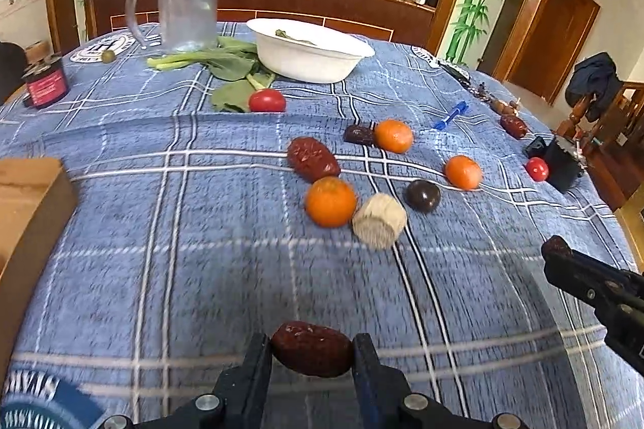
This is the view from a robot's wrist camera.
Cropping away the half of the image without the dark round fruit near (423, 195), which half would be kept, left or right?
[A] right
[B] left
A
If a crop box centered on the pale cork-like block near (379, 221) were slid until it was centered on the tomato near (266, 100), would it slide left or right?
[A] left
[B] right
A
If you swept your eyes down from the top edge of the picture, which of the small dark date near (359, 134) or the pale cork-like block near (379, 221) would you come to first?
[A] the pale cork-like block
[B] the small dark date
B
